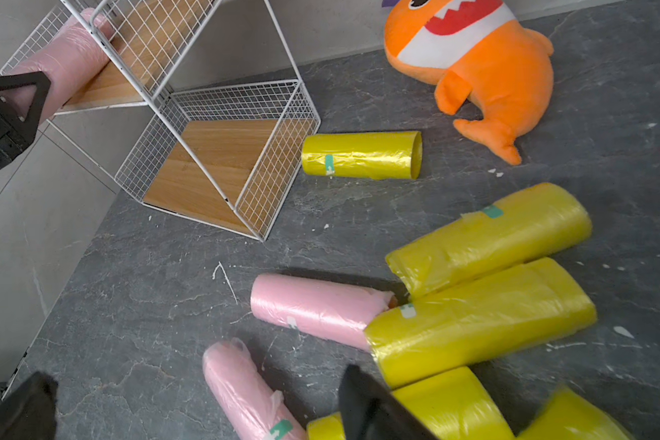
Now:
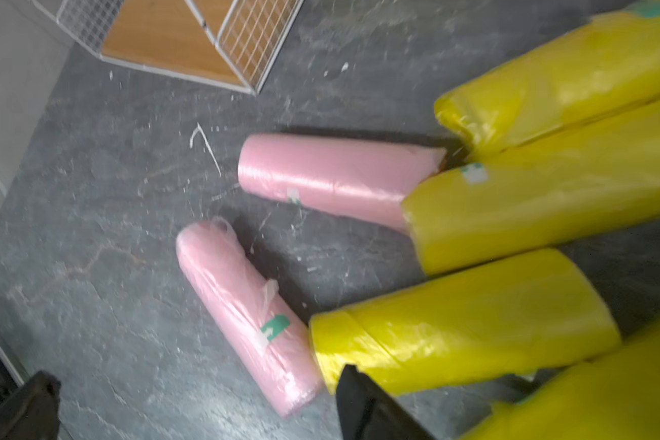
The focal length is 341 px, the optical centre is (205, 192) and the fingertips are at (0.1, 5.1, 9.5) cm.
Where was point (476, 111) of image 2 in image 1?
[405, 268]
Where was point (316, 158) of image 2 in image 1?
[306, 294]
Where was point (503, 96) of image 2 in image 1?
[420, 259]
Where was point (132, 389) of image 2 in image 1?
out of view
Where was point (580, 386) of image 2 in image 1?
out of view
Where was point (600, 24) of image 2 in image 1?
[467, 219]
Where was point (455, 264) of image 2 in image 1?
[406, 379]
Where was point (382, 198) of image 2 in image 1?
[352, 326]
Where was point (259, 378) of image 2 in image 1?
out of view
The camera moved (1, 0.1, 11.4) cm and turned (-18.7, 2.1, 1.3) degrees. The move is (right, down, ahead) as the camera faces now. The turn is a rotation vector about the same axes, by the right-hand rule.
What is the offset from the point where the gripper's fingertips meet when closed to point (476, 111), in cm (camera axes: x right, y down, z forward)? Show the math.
Match in image 1: (405, 268)
Lens distortion: small
Without the rotation = (405, 268) rotated by (18.7, -2.1, -1.3) degrees = (386, 151)
Shift in x = 386 - 476 = -90 px
Pixels from centre = 386 - 205 = 181 px
Depth = (focal length · move right - pixels from centre · move ahead) / shift = (341 · 1 - 181 · 11.4) / (-90) = (341 - 2063.4) / (-90) = -1722.4 / (-90) = 19.1 cm
Right of the camera ≈ 15.3 cm
Down from the camera ≈ -4.2 cm
From the fingertips = (right, down, depth) - fingertips = (15.3, -4.2, 19.1) - (0.1, 5.1, 9.5) = (15.2, -9.3, 9.6) cm
Between the fingers? no
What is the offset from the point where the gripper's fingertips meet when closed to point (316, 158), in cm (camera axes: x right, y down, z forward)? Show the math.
Match in image 1: (306, 294)
Lens distortion: small
Without the rotation = (306, 294) rotated by (18.7, -2.1, -1.3) degrees = (290, 177)
Shift in x = 290 - 316 = -26 px
Pixels from centre = 290 - 205 = 85 px
Depth = (focal length · move right - pixels from centre · move ahead) / shift = (341 · 1 - 85 · 11.4) / (-26) = (341 - 969) / (-26) = -628 / (-26) = 24.2 cm
Right of the camera = (x - centre x) · depth / focal length = (316 - 205) · 24.2 / 341 = 7.9 cm
Down from the camera = (y - centre y) · depth / focal length = (158 - 192) · 24.2 / 341 = -2.4 cm
From the fingertips = (right, down, depth) - fingertips = (7.9, -2.4, 24.2) - (0.1, 5.1, 9.5) = (7.8, -7.5, 14.7) cm
Between the fingers? no
